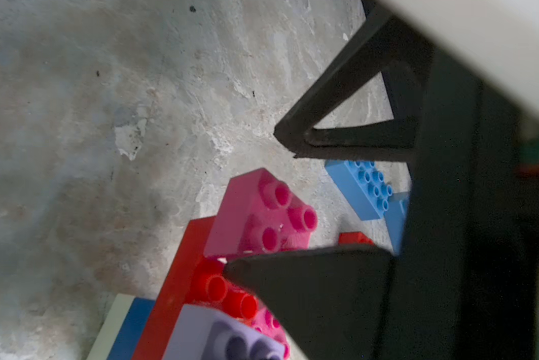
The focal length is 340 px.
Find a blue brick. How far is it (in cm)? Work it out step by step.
Pixel: (359, 181)
Edges: (344, 196), (379, 171)
Span in the image = √((379 - 344)² + (196 - 171)²) = 43 px
True span ≈ 3.6 cm
Depth = focal length · true span / span in the image = 340 · 3.6 / 43 = 28.5 cm
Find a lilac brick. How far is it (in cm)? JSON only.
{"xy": [211, 341], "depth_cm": 9.6}
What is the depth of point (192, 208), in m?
0.187
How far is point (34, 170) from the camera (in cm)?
14.0
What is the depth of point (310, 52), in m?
0.282
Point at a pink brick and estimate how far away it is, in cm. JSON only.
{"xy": [265, 221], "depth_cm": 11.5}
